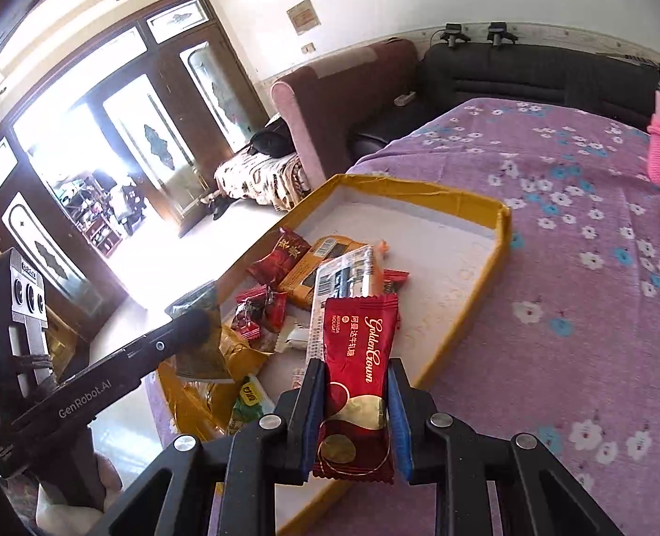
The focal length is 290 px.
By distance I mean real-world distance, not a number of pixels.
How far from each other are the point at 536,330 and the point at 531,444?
152 mm

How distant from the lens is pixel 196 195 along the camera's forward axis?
2879 mm

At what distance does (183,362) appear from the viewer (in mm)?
174

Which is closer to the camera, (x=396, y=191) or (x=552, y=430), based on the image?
(x=552, y=430)

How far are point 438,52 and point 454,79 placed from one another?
0.663 ft

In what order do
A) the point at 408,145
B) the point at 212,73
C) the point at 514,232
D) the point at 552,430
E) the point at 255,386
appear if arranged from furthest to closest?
the point at 212,73
the point at 408,145
the point at 514,232
the point at 255,386
the point at 552,430

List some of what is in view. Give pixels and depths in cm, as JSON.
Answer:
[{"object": "red bar", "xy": [357, 378], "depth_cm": 10.8}, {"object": "yellow box", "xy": [462, 201], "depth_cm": 25.4}]

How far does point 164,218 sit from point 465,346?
3141 millimetres

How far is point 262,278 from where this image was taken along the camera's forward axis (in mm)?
295

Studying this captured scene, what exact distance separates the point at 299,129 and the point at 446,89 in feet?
2.691

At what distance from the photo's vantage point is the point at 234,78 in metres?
2.601

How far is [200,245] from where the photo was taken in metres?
2.422

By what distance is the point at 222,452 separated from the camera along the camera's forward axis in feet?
0.222

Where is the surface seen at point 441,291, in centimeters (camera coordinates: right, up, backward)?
(9.4, -1.9, -22.9)

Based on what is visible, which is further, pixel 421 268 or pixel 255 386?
pixel 421 268

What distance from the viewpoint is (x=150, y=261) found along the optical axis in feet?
8.932

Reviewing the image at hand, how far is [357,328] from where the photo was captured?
120mm

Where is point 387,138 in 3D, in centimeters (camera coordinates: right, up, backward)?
(25.9, 61.6, -123.2)
